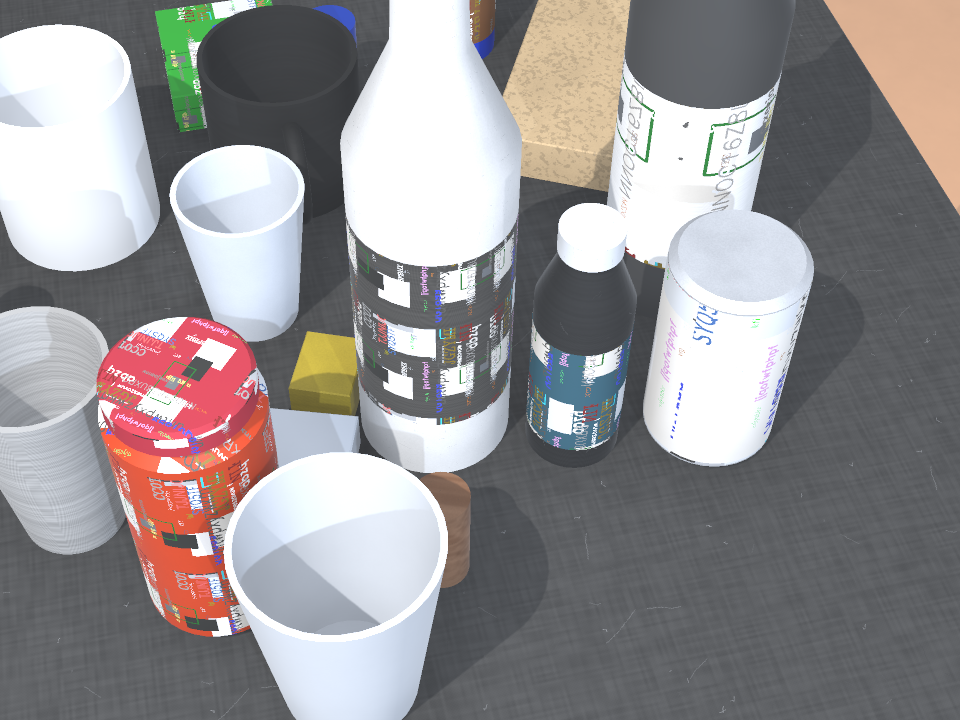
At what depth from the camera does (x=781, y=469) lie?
73.6 centimetres

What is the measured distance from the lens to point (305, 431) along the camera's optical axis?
0.717 metres

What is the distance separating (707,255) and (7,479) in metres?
0.326

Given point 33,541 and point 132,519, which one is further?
point 33,541

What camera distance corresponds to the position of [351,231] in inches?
24.83

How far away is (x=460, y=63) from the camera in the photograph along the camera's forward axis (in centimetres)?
56.7

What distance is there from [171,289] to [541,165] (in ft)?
0.739

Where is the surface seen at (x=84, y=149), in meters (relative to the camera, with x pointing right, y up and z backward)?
(-0.204, 0.108, -0.754)

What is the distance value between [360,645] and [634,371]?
27.7cm

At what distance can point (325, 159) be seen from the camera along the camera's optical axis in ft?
2.681

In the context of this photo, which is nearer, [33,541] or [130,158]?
[33,541]

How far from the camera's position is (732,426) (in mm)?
707

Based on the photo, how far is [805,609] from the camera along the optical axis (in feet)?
2.247

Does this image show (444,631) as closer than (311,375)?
Yes

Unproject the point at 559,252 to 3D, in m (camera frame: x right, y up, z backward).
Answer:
(0.035, 0.047, -0.642)

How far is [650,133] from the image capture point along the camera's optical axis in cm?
70.7

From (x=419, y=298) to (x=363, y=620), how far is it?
0.154 m
